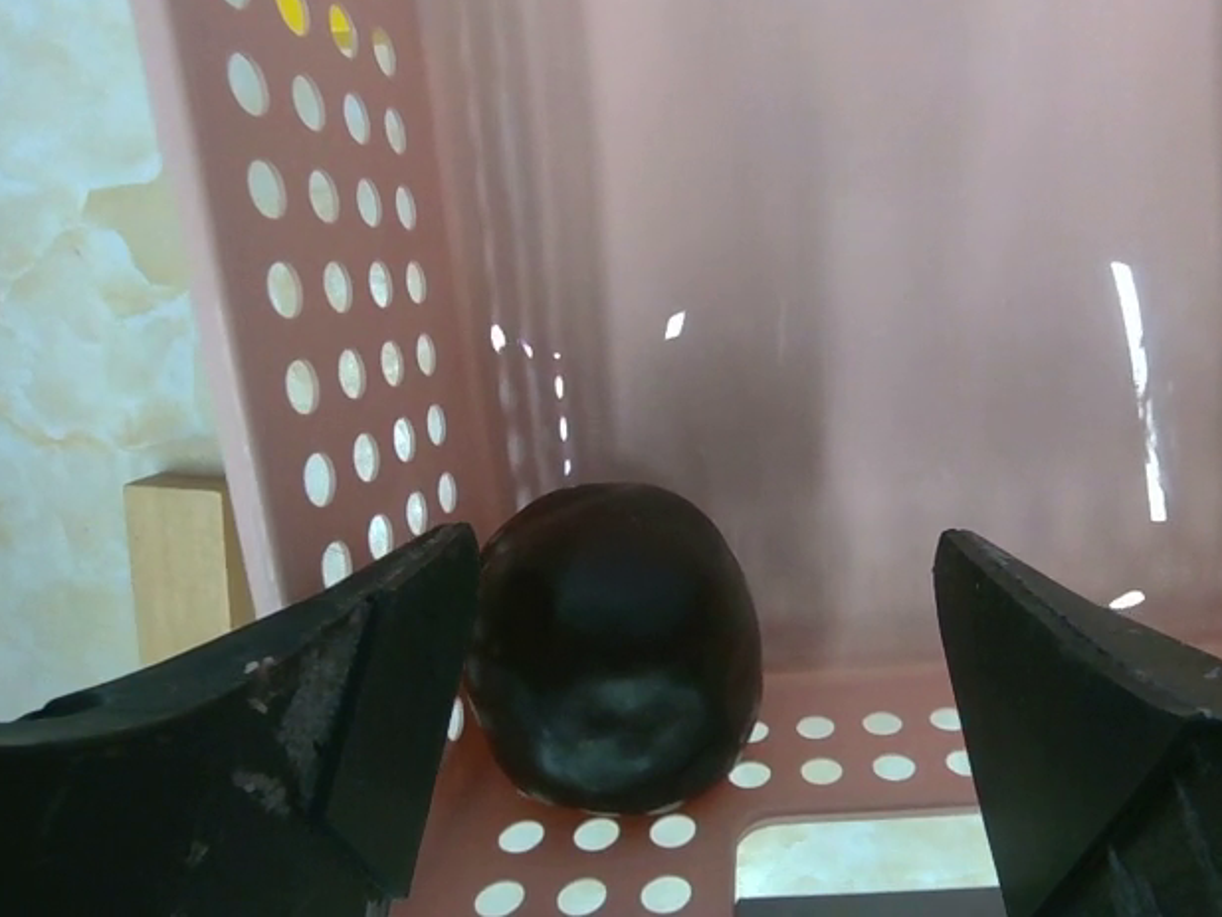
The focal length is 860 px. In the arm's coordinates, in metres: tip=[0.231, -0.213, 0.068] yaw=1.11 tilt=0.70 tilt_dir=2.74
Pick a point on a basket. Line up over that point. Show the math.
Basket: pixel (898, 254)
Spot straight below the gripper: (703, 526)
Offset right in the image ≈ 0.041 m
Offset up in the image ≈ 0.054 m
Image right, in the arm's axes = (cos(yaw), sin(yaw)) = (cos(1.11), sin(1.11)) = (0.445, 0.896)
Image up, in the arm's axes = (-sin(yaw), cos(yaw)) = (-0.896, 0.445)
Move = offset right × image right + offset up × image up = 0.041 × (0.445, 0.896) + 0.054 × (-0.896, 0.445) = (-0.030, 0.061) m
New position = tip + move = (0.231, -0.213) + (-0.030, 0.061) = (0.201, -0.152) m
Length of the move = √((-0.030)² + 0.061²) = 0.068 m
Lined up before moving (within 0.02 m)? 0.068 ≥ 0.02, so no
